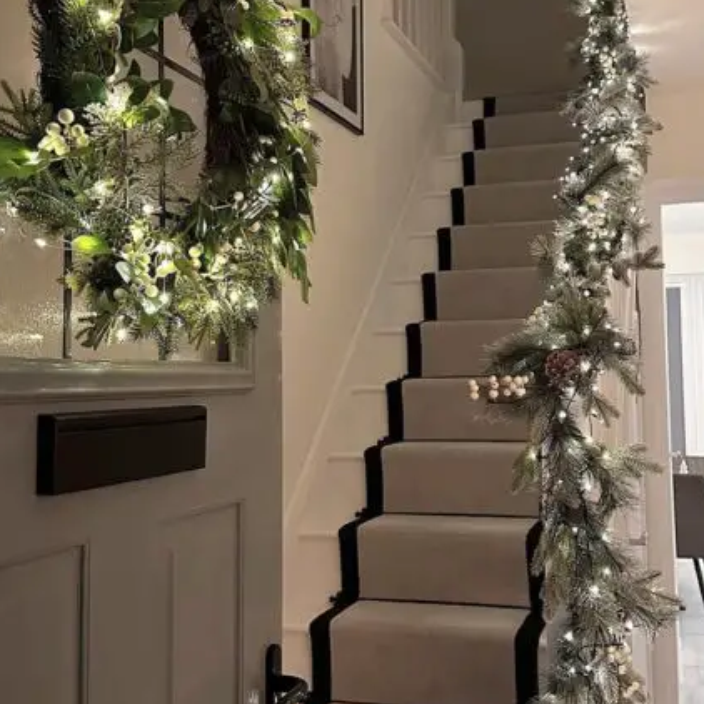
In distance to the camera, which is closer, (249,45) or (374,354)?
(249,45)

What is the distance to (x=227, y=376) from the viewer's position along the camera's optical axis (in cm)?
140

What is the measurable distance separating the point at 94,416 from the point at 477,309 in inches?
120

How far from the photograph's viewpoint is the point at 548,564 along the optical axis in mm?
2203

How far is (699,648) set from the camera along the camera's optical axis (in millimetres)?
5530

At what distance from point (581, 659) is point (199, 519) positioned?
1.26m

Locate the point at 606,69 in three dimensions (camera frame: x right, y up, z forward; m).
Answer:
(0.85, 0.95, 3.22)

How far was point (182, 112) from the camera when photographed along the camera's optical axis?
1.22m

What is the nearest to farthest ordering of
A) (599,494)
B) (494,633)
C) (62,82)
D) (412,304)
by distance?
(62,82), (599,494), (494,633), (412,304)

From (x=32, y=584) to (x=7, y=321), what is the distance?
0.89ft

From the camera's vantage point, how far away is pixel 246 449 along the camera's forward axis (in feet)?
4.81

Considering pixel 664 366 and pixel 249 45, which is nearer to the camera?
pixel 249 45

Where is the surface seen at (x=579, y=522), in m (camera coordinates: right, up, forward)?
(0.51, -0.39, 2.21)

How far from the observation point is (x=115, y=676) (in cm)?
114

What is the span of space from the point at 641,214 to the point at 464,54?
2993mm

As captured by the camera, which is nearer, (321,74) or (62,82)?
(62,82)

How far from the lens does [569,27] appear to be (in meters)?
5.61

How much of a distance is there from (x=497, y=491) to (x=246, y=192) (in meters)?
2.17

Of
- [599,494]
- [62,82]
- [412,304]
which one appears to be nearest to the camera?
[62,82]

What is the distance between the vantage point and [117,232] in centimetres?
107

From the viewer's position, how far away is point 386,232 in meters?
4.12

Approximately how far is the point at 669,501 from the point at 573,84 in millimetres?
2567

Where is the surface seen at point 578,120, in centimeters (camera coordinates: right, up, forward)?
(79, 81, 337)
